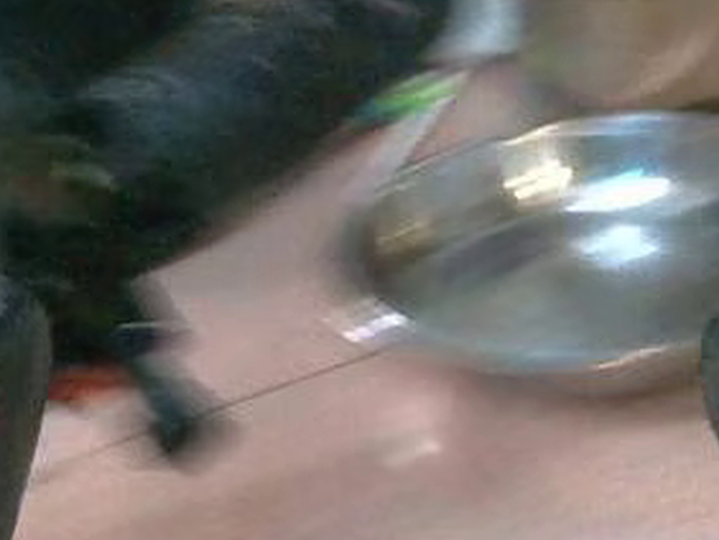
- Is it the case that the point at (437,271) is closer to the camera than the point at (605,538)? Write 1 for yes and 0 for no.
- 0
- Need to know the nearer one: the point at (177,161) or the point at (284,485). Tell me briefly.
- Going with the point at (177,161).
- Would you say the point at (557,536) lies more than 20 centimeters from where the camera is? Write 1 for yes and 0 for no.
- 1
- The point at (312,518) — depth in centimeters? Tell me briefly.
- Somewhere near 27.4 centimeters.
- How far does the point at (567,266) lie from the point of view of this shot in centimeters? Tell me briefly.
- That's 35.3 centimeters.
